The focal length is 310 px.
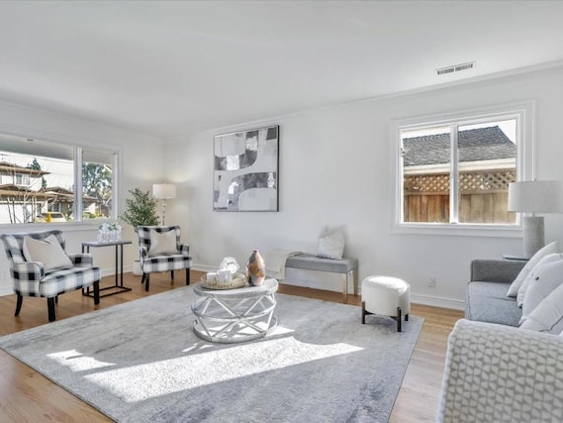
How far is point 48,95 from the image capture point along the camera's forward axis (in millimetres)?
3706

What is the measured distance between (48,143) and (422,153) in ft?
16.8

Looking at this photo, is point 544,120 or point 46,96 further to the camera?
point 46,96

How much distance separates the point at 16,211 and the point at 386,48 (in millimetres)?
4908

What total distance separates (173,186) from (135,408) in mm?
4118

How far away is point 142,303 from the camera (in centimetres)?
354

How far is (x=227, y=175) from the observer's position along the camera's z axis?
5.07m

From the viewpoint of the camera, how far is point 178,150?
5.77m

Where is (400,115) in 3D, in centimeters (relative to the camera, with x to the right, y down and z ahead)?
(144, -116, 370)

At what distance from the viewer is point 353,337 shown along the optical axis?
2.58 m

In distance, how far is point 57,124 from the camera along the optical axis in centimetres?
446

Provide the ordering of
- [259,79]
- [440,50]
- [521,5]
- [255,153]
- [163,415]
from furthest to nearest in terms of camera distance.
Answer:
[255,153], [259,79], [440,50], [521,5], [163,415]

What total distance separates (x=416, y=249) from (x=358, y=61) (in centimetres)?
216

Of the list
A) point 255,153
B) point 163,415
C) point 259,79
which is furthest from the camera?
point 255,153

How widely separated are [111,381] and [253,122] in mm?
3824

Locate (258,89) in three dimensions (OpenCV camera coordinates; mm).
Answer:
(-260, -1405, 3539)

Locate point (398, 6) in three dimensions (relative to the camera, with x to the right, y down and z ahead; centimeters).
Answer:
(79, -139, 207)

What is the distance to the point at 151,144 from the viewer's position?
18.9 ft

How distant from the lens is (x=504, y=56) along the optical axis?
276 centimetres

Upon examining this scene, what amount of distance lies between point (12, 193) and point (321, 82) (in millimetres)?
4248

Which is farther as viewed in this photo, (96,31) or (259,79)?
(259,79)

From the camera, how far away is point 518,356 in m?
0.79

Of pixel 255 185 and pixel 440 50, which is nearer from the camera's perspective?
pixel 440 50
